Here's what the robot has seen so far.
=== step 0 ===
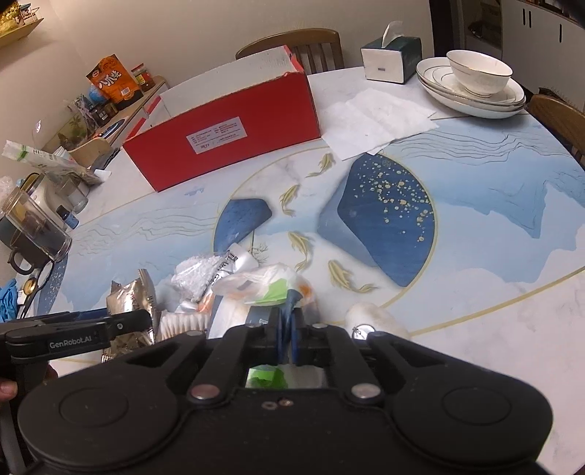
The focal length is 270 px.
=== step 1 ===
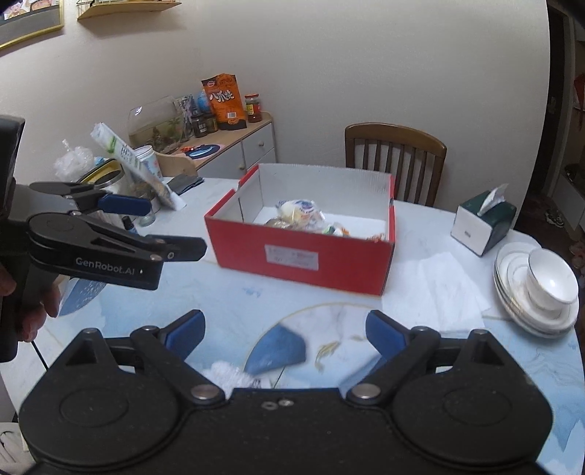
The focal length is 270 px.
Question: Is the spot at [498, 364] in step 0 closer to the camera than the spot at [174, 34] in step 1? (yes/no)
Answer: yes

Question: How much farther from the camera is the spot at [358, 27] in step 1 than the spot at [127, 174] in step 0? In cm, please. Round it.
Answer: 28 centimeters

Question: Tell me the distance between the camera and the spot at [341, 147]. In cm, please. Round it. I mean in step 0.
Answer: 34 centimeters

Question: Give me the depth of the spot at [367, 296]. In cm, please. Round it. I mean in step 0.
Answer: 22 centimeters

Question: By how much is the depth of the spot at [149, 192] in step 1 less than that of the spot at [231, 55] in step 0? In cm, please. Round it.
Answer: 36 centimeters

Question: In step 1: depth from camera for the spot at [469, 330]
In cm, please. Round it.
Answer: 32 centimeters

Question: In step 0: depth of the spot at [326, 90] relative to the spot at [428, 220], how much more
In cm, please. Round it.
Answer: 22 centimeters

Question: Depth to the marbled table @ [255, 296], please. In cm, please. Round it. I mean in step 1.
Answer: 42 centimeters

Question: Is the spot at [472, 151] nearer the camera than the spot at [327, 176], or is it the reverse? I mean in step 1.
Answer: the spot at [327, 176]

